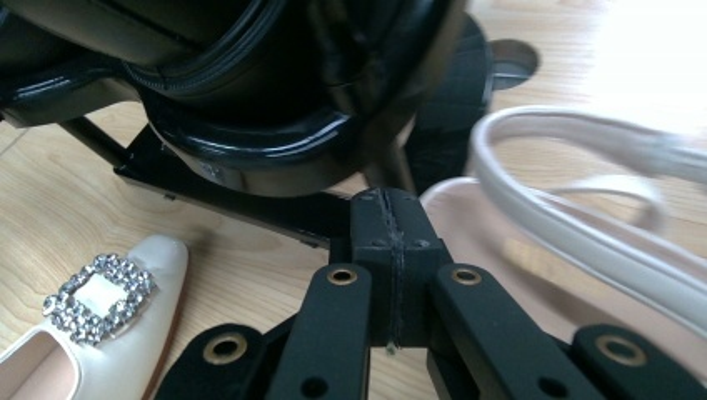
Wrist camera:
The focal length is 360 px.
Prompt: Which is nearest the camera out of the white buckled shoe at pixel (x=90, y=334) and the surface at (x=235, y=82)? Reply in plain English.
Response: Weighing the white buckled shoe at pixel (x=90, y=334) against the surface at (x=235, y=82) for camera distance, the nearer is the surface at (x=235, y=82).

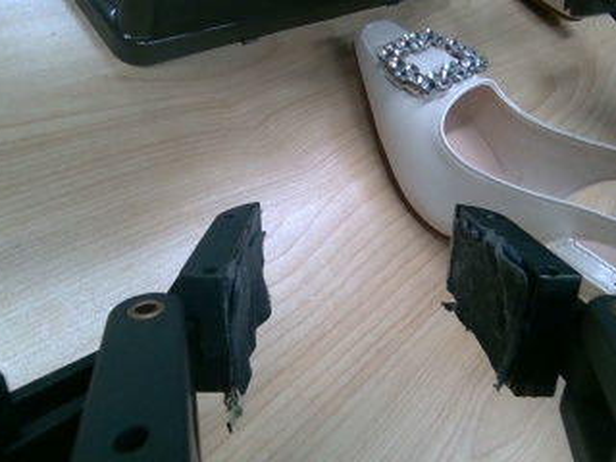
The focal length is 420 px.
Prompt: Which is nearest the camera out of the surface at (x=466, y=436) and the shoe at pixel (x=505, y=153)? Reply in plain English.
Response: Weighing the surface at (x=466, y=436) against the shoe at pixel (x=505, y=153) for camera distance, the nearer is the surface at (x=466, y=436).

